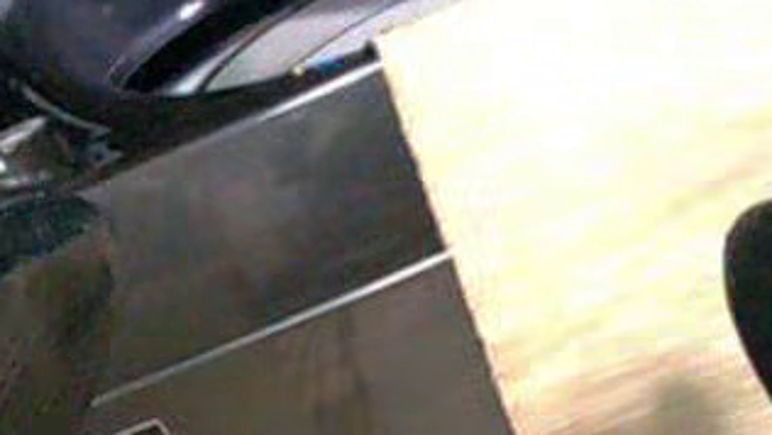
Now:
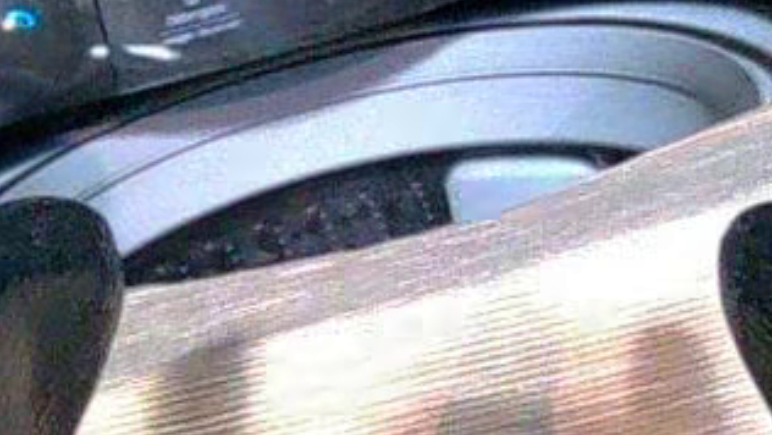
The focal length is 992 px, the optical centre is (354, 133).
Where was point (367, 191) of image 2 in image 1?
hidden
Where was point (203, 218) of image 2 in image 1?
hidden
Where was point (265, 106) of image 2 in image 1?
out of view
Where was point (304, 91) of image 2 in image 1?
out of view
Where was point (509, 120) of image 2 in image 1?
out of view
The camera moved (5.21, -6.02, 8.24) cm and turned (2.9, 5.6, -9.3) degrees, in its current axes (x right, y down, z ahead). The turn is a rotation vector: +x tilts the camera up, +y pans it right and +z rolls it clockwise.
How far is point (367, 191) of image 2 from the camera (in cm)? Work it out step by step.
In image 1: hidden, so can't triangulate
Depth ~ 75.3 cm
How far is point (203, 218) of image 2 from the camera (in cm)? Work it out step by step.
In image 1: hidden, so can't triangulate
Depth ~ 69.5 cm
